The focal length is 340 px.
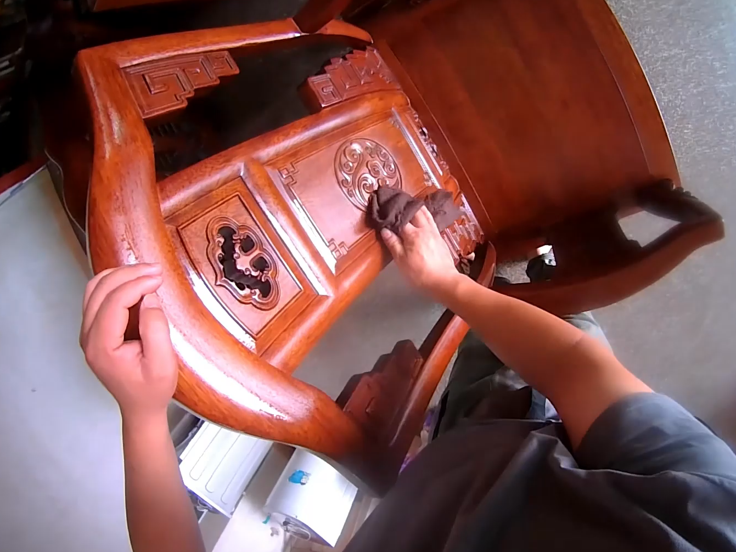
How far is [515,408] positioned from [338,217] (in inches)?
14.11

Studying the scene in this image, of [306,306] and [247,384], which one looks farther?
[306,306]

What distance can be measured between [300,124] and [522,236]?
548mm

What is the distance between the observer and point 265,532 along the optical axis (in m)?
1.798

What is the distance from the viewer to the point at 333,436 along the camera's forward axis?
34.6cm

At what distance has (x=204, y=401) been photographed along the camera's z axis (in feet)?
0.903

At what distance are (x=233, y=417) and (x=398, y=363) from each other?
25.6 centimetres

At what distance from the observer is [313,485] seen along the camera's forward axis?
1.642 metres

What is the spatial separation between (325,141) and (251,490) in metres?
2.318

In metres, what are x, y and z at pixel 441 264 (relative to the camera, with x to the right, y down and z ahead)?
(0.105, -0.017, 0.476)

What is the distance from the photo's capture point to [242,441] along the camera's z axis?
1916mm

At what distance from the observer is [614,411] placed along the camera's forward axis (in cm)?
19.7

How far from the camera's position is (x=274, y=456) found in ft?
6.684

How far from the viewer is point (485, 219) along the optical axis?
0.759 m

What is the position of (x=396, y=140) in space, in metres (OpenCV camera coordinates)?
(0.048, -0.247, 0.579)

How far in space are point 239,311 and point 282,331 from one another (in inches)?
2.30

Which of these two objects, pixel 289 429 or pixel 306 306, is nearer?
pixel 289 429

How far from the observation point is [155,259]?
264mm

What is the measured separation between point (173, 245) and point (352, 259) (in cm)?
25.2

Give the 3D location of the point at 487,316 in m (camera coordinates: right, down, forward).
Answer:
(0.147, 0.049, 0.401)
